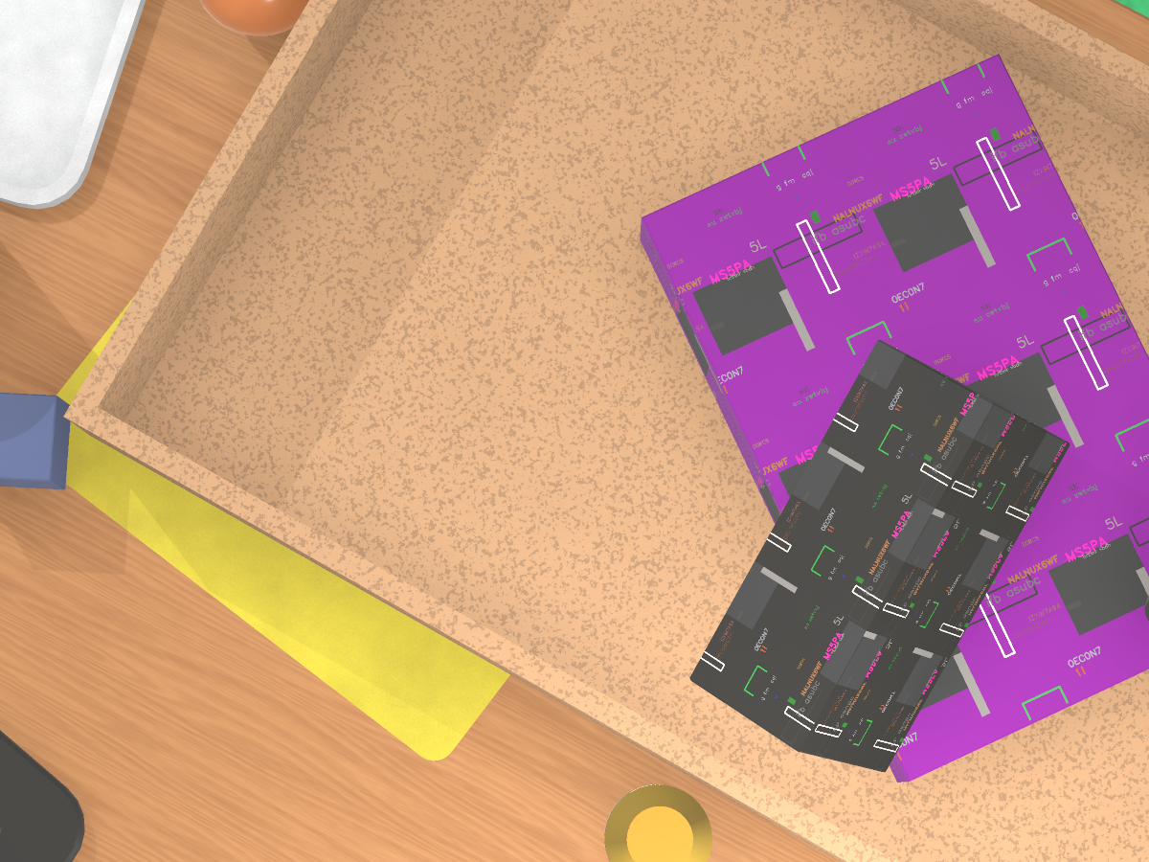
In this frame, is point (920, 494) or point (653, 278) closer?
point (920, 494)

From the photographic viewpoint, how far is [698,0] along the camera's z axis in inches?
58.93

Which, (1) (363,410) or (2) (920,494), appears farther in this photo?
(1) (363,410)

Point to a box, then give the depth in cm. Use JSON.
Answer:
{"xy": [975, 300], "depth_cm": 141.8}

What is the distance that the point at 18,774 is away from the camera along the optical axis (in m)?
1.445

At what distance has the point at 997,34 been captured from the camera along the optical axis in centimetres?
145.5

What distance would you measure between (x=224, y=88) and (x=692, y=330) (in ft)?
0.895

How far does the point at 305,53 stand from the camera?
1.421m

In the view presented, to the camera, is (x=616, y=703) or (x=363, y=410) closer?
(x=616, y=703)

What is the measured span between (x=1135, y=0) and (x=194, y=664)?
3.800ft

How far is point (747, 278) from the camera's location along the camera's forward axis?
142.0 centimetres

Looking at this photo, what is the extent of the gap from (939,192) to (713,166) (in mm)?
124

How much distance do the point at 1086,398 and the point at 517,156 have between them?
308 mm

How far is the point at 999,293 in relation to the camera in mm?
1418

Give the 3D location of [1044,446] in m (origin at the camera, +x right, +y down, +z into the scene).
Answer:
(0.215, 0.007, 1.358)

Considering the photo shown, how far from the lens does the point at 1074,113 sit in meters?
1.488

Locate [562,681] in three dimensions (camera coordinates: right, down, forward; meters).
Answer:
(-0.006, 0.117, 1.383)

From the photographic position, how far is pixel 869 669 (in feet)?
4.365
